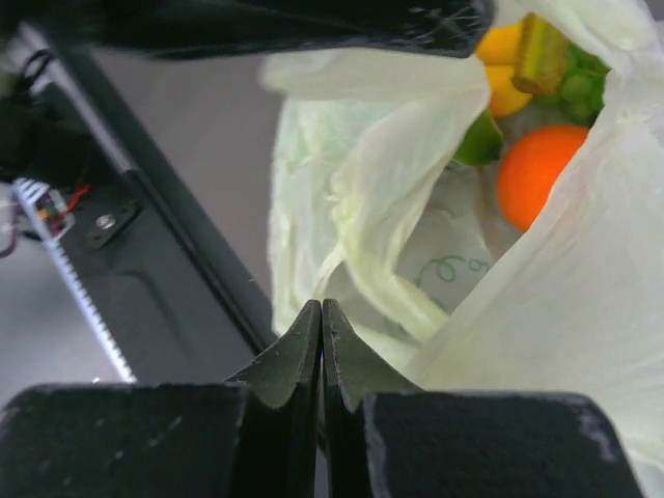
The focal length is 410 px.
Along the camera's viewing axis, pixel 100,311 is 41.0 centimeters out.
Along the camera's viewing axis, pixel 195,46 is 8.0 centimeters out.
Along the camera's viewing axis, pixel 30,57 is 47.0 centimeters out.
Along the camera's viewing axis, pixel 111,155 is 42.5 centimeters out.
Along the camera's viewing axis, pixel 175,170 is 40.4 centimeters out.
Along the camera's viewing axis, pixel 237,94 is 38.8 centimeters out.
